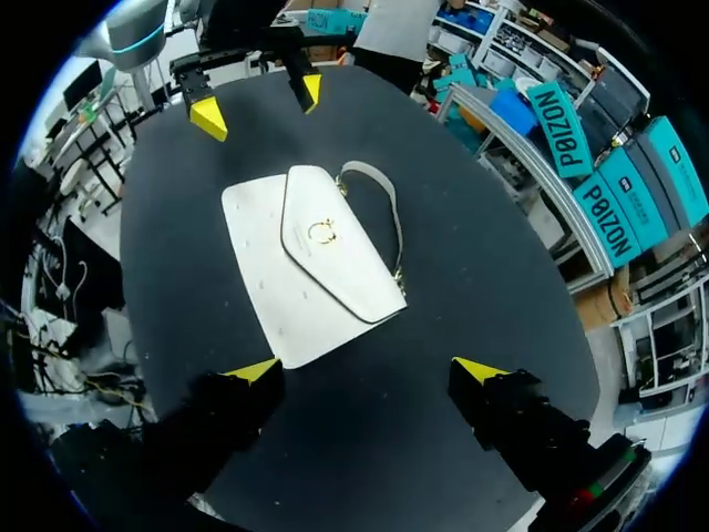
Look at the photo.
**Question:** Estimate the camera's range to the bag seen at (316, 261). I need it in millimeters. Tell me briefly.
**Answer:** Seen from the camera, the bag seen at (316, 261) lies at a depth of 208 mm.

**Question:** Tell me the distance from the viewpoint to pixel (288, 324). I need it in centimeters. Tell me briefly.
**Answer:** Pixel (288, 324) has a depth from the camera of 18.4 cm.

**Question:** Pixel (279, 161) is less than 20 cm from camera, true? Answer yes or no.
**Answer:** No.

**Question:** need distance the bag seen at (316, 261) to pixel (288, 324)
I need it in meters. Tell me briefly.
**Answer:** Measured point to point, the bag seen at (316, 261) and pixel (288, 324) are 0.062 m apart.

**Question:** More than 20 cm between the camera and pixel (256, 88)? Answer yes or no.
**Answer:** Yes.

